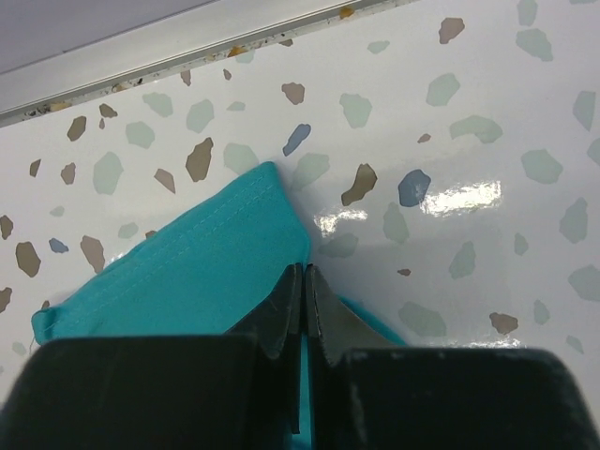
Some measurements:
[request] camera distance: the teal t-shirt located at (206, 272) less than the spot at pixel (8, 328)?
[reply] yes
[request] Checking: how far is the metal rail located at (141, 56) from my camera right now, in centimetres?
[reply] 17.2 cm
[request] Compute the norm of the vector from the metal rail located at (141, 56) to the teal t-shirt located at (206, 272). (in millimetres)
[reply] 106 mm
